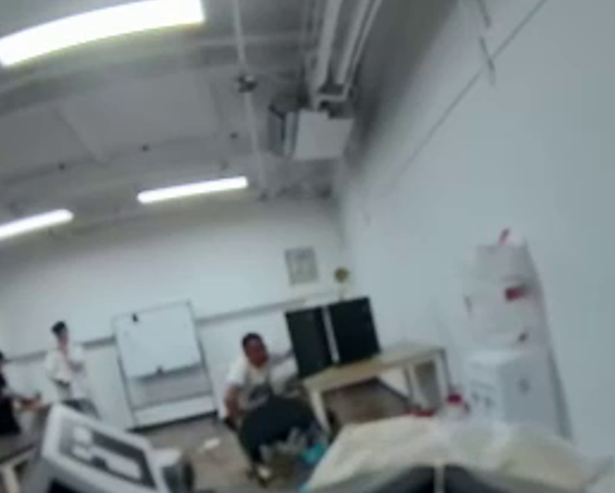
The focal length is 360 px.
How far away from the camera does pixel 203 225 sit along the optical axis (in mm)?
5416

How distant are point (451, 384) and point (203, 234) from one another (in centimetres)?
412.4

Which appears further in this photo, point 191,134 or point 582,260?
point 191,134

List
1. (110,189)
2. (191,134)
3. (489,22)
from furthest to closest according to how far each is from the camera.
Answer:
(110,189)
(191,134)
(489,22)

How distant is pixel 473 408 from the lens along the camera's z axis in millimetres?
1424

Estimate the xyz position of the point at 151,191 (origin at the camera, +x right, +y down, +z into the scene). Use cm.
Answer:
(-173.8, -61.1, 417.1)

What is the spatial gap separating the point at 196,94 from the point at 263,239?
7.742 ft

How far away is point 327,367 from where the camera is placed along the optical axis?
2.546 m

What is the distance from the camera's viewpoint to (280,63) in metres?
3.121

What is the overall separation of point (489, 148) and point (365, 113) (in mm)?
2141

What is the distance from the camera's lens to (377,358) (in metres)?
2.574

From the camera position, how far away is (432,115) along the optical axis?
6.794 ft

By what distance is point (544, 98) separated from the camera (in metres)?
1.113

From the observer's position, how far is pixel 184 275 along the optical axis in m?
5.309

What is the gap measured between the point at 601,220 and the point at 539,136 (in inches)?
17.31

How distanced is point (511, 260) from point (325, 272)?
13.755 ft

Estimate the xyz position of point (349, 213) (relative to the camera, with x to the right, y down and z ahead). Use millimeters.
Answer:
(532, -443, 4783)

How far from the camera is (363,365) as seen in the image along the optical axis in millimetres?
2448

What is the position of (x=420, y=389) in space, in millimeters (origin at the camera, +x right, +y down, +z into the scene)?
(1008, 1351, 3098)

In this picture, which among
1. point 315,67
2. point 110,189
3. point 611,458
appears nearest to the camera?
point 611,458

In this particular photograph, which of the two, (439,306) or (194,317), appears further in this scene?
(194,317)

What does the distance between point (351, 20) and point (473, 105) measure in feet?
3.022

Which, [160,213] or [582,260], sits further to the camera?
[160,213]
